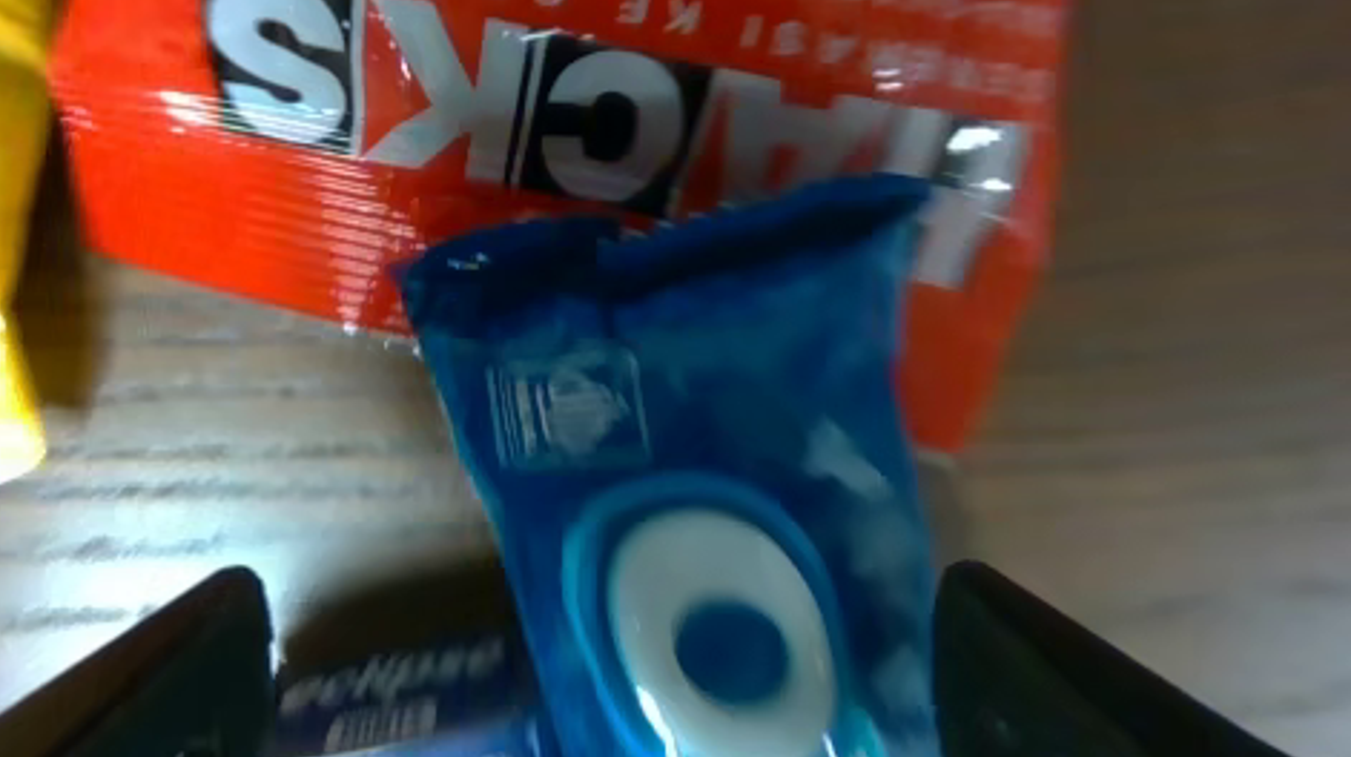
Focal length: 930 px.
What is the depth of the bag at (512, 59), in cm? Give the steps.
Real size ~ 10.5 cm
Edge pixels: (66, 6), (1051, 123)
Size in the image = sqrt((1051 - 66)**2 + (123 - 6)**2) = 992 px
Depth = focal length * real size / size in the image = 930 * 10.5 / 992 = 9.8 cm
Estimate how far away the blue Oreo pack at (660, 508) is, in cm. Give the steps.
Real size ~ 4.3 cm
Edge pixels: (491, 516), (915, 497)
Size in the image = sqrt((915 - 491)**2 + (516 - 497)**2) = 424 px
Depth = focal length * real size / size in the image = 930 * 4.3 / 424 = 9.4 cm
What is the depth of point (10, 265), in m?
0.103
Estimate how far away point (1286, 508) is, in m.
0.128
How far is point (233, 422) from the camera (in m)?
0.118
